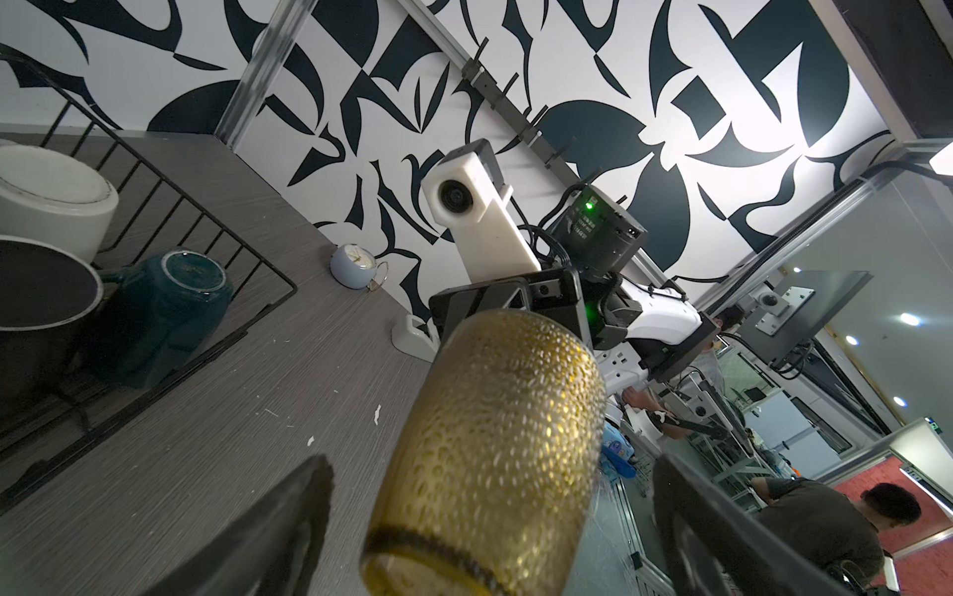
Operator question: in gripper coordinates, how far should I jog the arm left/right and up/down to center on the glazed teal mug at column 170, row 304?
26.4 cm left, then 5.0 cm down.
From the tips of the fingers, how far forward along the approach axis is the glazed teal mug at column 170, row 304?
18.3 cm.
